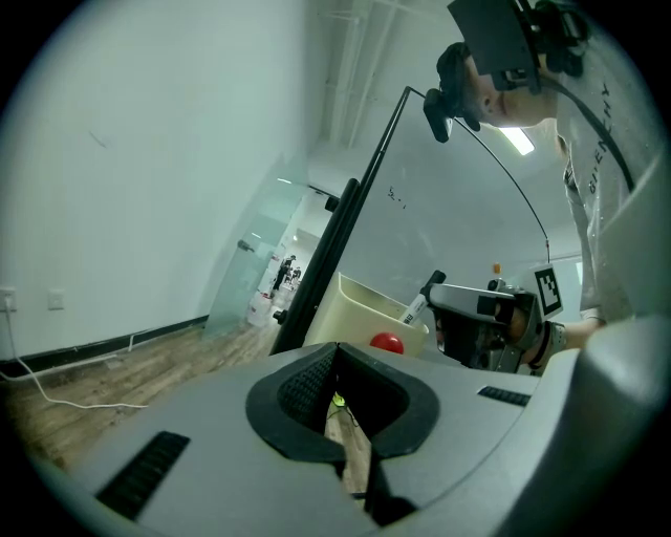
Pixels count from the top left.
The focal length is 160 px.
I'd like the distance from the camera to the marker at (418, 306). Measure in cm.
17.0
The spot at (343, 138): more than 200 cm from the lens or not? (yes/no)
yes
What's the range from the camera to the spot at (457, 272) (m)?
0.306
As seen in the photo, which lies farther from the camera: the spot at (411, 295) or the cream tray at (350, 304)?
spot at (411, 295)
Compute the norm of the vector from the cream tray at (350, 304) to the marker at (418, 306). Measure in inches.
3.4
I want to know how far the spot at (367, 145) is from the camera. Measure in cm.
243.7
